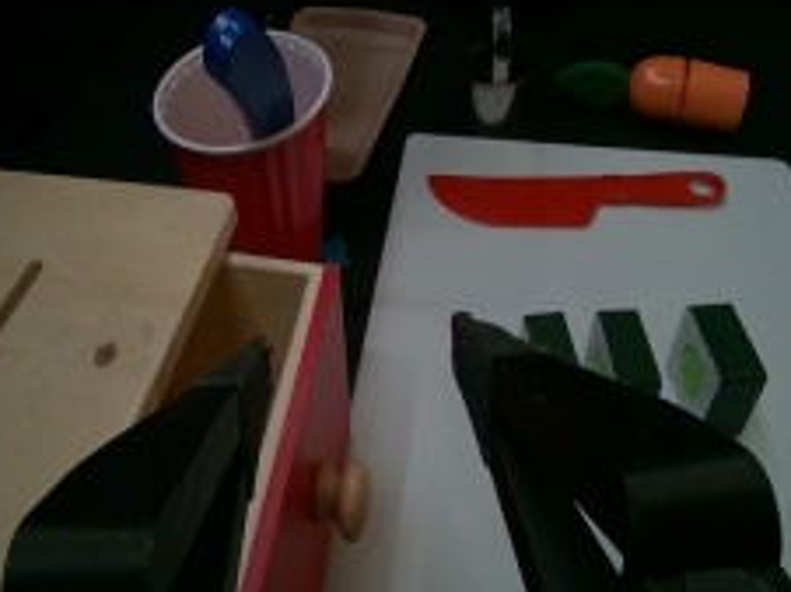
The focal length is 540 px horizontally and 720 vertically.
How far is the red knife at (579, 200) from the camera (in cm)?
34.3
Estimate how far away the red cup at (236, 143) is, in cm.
27.5
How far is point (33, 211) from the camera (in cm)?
24.0
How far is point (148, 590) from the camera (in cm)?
6.9
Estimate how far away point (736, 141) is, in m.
0.38
